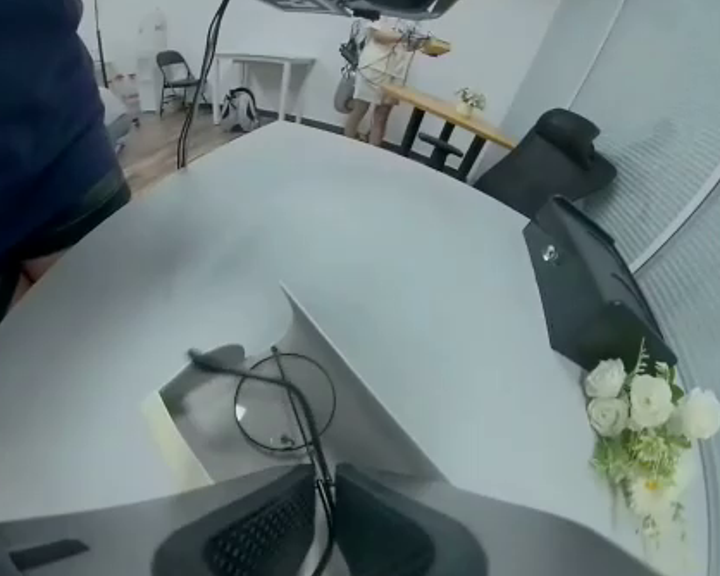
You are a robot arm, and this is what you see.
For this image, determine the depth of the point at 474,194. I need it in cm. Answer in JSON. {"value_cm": 43.2}
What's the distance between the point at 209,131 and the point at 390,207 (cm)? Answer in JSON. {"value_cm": 263.6}
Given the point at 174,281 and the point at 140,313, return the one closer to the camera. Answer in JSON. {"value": "point at 140,313"}
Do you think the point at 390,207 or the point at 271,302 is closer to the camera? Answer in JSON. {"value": "point at 271,302"}
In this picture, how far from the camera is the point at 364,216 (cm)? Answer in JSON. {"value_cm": 28.2}
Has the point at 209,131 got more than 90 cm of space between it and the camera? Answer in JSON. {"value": true}
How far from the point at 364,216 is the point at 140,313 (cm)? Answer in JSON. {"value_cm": 22.8}
